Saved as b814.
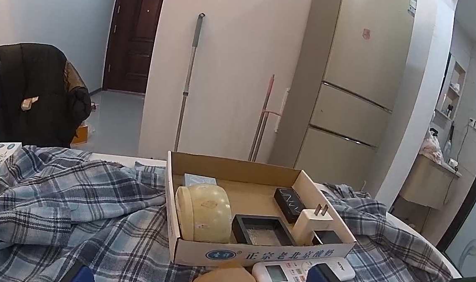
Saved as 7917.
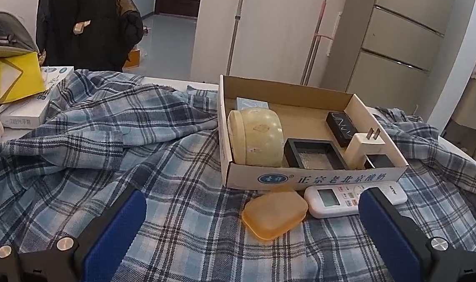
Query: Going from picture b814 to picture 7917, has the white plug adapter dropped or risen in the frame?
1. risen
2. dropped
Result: 1
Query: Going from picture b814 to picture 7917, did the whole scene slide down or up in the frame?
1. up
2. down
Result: 1
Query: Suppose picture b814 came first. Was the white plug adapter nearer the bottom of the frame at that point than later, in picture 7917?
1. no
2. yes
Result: 2
